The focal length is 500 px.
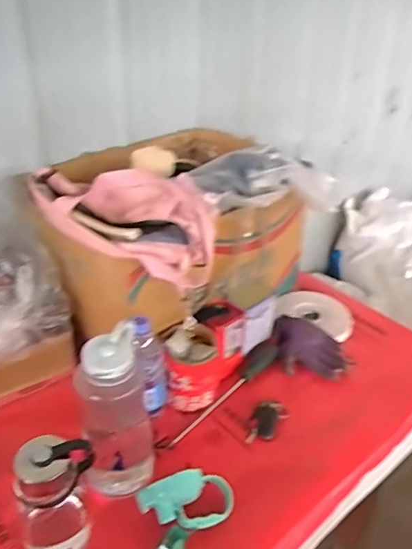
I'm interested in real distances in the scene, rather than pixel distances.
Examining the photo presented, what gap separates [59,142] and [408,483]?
5.676 feet

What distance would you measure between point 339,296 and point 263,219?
0.371 m

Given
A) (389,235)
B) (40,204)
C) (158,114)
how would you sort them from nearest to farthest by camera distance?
(40,204) < (158,114) < (389,235)

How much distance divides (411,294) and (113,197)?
161.8 centimetres

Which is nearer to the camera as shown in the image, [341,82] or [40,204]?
[40,204]

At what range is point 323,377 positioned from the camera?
0.972m

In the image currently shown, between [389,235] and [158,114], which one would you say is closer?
[158,114]

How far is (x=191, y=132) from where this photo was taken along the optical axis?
1.268 m

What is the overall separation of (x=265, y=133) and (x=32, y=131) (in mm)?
723

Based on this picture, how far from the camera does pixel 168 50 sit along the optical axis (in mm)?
1138

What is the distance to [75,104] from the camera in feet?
3.618

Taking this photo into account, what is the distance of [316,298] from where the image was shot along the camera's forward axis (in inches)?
47.05

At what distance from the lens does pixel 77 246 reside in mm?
902

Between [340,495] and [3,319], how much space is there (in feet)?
1.967

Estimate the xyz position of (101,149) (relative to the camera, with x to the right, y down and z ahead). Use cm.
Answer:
(-27.7, -33.1, 129.5)

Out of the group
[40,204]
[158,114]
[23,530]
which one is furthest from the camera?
[158,114]

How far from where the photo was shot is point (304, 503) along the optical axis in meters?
0.769

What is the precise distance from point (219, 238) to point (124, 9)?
50.8 centimetres

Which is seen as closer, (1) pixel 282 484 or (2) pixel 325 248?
(1) pixel 282 484

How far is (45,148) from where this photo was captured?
1.230 meters

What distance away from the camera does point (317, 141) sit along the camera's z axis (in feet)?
5.723

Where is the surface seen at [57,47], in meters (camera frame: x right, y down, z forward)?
(-0.269, -0.413, 0.877)

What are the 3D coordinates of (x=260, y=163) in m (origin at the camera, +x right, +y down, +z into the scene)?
(0.102, -0.208, 0.928)
